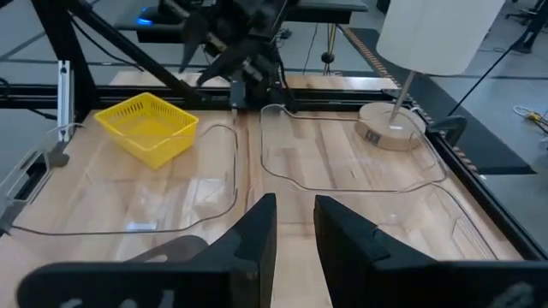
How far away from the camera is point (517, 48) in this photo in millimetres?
3459

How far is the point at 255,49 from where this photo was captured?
0.403 meters

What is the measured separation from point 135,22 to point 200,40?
59.1cm

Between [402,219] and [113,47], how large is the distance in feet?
1.971

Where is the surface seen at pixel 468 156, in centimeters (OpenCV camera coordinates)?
(134.3, 0.3, 186.7)

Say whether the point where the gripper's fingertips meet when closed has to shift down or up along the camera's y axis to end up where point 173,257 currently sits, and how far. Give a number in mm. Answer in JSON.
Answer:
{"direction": "down", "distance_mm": 87}

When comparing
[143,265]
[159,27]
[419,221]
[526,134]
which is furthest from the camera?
[526,134]

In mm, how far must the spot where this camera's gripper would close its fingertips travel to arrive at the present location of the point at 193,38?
334

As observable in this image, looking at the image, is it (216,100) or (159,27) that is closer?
(216,100)

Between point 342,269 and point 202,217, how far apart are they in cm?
35.9

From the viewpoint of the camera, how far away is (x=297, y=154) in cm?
53.3

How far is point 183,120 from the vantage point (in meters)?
0.514

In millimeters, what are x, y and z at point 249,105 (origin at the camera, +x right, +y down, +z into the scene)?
(-48, -110, 611)

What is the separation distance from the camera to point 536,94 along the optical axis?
2.634 meters

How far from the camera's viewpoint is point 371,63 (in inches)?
113.17

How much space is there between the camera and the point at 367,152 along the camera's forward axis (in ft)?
1.812

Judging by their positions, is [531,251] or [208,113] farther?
[208,113]

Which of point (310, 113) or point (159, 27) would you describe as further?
point (159, 27)

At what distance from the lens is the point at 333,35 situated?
123.9 centimetres

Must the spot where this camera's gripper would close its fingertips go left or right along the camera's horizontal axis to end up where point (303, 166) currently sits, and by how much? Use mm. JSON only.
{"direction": "right", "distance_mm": 48}

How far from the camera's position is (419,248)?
1.309 feet

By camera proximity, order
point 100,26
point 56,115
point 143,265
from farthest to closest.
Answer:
point 56,115 → point 100,26 → point 143,265

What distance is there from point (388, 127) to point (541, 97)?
10.294 ft

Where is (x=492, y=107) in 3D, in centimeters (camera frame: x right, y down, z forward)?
(194.0, -42.4, 240.2)

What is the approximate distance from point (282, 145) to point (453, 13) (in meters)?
0.341

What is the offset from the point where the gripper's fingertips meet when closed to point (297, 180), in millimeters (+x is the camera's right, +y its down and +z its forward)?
(34, 25, 372)

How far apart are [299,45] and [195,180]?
2824 millimetres
